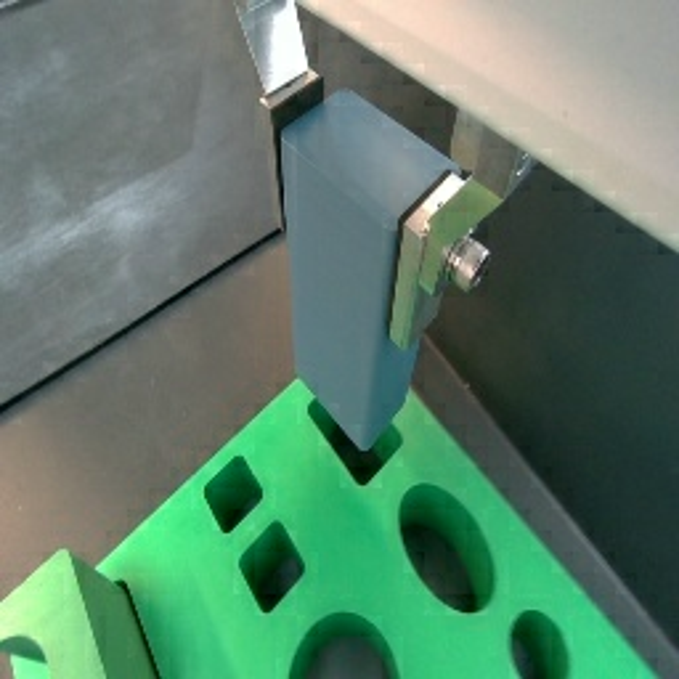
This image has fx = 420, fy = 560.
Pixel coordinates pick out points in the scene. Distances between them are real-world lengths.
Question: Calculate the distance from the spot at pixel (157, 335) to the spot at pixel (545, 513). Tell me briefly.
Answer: About 311 millimeters.

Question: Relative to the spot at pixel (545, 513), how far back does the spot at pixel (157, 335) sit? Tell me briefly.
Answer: Around 88 millimeters deeper.

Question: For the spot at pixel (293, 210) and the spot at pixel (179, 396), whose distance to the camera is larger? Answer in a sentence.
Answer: My answer is the spot at pixel (179, 396).

